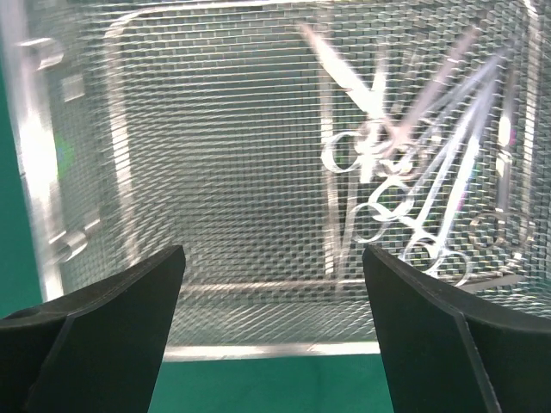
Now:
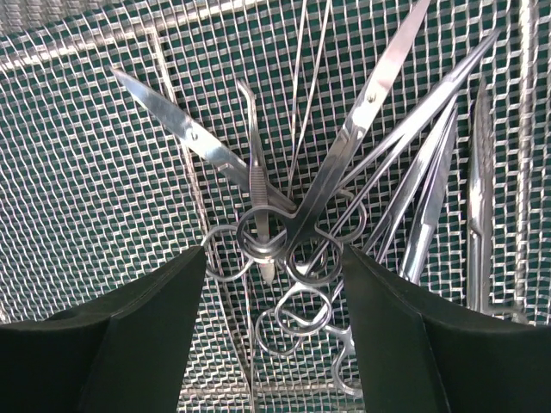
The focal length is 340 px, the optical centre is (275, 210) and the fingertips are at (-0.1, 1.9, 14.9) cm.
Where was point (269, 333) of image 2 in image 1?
[360, 221]
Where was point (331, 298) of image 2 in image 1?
[409, 193]
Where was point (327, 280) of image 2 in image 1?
[412, 175]
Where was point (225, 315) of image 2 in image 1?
[330, 203]
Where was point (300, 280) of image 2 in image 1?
[391, 176]
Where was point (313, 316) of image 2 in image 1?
[395, 207]
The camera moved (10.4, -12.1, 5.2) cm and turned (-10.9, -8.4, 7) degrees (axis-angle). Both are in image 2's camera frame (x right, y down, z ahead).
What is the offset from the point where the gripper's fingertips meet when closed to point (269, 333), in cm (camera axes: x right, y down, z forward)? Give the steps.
Same point in image 1: (360, 221)
Lens distortion: small
With the camera's turn undone = (360, 221) rotated by (10.9, 8.4, -7) degrees = (414, 140)
Shift in y = 140 - 333 = -193 px
Pixels from centre = 140 - 210 = -70 px
Depth = (focal length * move down - pixels from centre * move ahead) / shift = (340 * (-12.1) - (-70) * 5.2) / (-193) = (-4114 - (-364)) / (-193) = -3750 / (-193) = 19.4 cm
Right of the camera = (x - centre x) * depth / focal length = (269 - 275) * 19.4 / 340 = -0.3 cm
Down from the camera = (y - centre y) * depth / focal length = (333 - 210) * 19.4 / 340 = 7.0 cm
Offset = (right, down, depth) - fingertips = (-0.3, 7.0, 19.4) - (-0.1, 1.9, 14.9) = (-0.2, 5.1, 4.5) cm
Would closing now pinch that exact spot? no
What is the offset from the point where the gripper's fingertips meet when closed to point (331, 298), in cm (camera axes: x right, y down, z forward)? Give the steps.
Same point in image 1: (409, 193)
Lens distortion: small
With the camera's turn undone = (409, 193) rotated by (10.9, 8.4, -7) degrees = (469, 101)
Shift in y = 101 - 298 = -197 px
Pixels from centre = 101 - 210 = -109 px
Depth = (focal length * move down - pixels from centre * move ahead) / shift = (340 * (-12.1) - (-109) * 5.2) / (-197) = (-4114 - (-566.8)) / (-197) = -3547.2 / (-197) = 18.0 cm
Right of the camera = (x - centre x) * depth / focal length = (331 - 275) * 18.0 / 340 = 3.0 cm
Down from the camera = (y - centre y) * depth / focal length = (298 - 210) * 18.0 / 340 = 4.7 cm
Offset = (right, down, depth) - fingertips = (3.0, 4.7, 18.0) - (-0.1, 1.9, 14.9) = (3.1, 2.8, 3.1) cm
Would closing now pinch that exact spot? no
